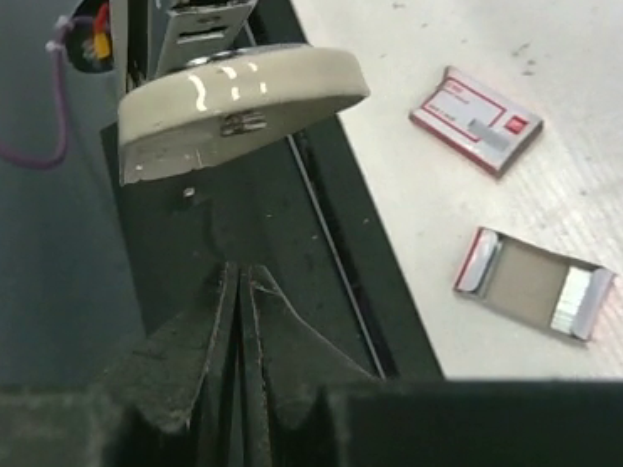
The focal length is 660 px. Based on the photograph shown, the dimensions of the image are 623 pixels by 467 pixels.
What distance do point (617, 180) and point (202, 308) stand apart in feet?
1.038

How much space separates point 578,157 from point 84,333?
1.077ft

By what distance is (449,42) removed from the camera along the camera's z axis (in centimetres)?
42.3

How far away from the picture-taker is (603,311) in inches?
13.79

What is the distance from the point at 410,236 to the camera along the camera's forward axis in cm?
39.3

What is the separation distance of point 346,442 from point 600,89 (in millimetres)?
394

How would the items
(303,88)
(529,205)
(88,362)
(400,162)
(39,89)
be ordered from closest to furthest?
(303,88), (529,205), (400,162), (88,362), (39,89)

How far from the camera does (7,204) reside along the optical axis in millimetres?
502

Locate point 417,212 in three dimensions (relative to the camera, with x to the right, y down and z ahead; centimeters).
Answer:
(6.1, -1.3, 39.6)

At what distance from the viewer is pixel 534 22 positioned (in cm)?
40.9

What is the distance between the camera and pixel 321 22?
0.460m

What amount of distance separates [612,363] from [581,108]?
142mm

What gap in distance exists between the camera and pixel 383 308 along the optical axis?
0.388 metres

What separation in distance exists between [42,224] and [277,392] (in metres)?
0.454

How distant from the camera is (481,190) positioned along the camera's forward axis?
1.274 ft

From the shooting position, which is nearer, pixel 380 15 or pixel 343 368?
pixel 343 368

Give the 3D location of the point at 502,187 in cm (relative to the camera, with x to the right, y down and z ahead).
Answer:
(10.8, -2.7, 38.5)

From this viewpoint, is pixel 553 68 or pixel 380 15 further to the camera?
pixel 380 15

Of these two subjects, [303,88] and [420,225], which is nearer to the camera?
[303,88]

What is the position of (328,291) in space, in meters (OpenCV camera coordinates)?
(0.009, 0.034, 0.400)

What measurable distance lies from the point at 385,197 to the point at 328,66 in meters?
0.318

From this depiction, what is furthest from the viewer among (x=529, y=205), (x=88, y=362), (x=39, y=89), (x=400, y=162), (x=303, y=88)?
(x=39, y=89)

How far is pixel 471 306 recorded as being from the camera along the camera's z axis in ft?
1.217
